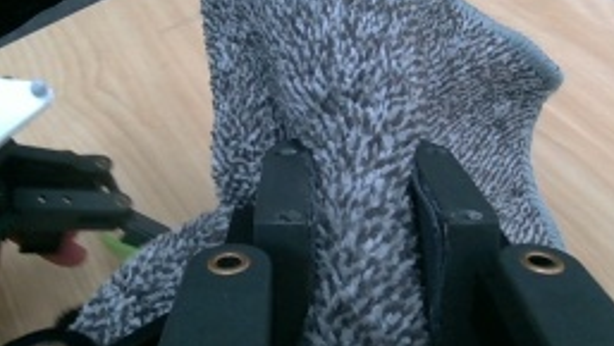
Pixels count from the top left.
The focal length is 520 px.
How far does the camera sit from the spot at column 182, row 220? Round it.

roughly 12 inches

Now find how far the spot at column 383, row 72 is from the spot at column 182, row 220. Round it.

roughly 10 inches

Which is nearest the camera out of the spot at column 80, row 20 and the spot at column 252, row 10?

the spot at column 252, row 10

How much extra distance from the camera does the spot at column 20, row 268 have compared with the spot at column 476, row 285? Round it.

roughly 9 inches

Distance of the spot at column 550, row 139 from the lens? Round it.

roughly 13 inches

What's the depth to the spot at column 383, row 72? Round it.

roughly 4 inches

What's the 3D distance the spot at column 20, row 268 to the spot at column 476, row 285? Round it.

roughly 12 inches

